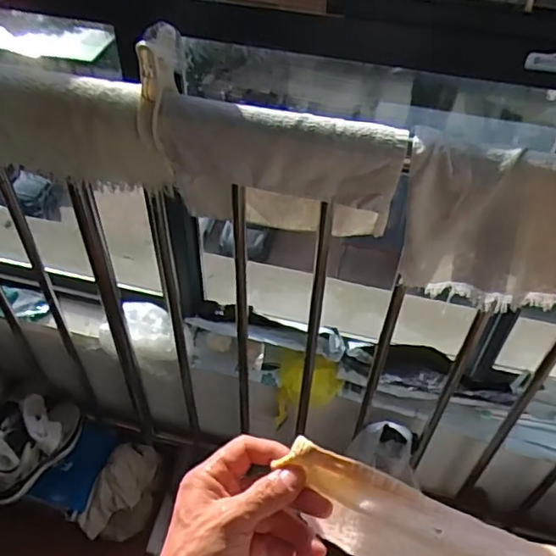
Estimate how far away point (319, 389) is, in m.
1.240
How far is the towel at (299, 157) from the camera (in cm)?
79.5
